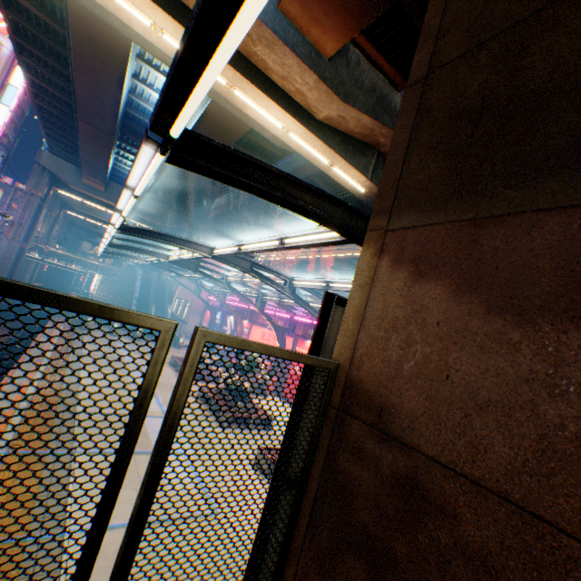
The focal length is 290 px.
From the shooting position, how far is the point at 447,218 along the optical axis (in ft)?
6.67

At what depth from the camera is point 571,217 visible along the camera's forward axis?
1485mm

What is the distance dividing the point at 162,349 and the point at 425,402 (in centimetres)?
156

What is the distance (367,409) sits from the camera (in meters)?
2.06

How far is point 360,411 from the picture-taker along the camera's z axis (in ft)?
6.86

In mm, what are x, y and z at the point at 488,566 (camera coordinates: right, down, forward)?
(904, 1259, 1323)

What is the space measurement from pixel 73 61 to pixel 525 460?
2097 cm

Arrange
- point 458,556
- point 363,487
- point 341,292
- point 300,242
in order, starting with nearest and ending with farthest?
point 458,556 < point 363,487 < point 300,242 < point 341,292

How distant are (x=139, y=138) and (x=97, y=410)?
1954 cm

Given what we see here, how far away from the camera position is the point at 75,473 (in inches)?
289

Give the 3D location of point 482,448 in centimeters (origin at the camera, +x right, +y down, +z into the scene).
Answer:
(98, 80, 148)

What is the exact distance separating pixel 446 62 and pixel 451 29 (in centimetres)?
36

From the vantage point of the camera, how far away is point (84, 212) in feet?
146

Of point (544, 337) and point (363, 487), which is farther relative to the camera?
point (363, 487)

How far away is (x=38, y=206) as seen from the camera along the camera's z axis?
30.4 m

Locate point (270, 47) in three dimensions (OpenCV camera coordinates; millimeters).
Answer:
(-597, -7432, 8891)

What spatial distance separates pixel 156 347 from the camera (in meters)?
1.52

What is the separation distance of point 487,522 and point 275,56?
11.6 m

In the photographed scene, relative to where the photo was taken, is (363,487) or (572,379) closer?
(572,379)

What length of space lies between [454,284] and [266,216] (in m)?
29.4

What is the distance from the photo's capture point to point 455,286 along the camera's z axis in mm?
1841

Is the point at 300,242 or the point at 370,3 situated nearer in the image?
the point at 300,242

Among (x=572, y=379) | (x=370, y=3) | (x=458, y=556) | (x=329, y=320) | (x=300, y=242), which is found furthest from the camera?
(x=370, y=3)
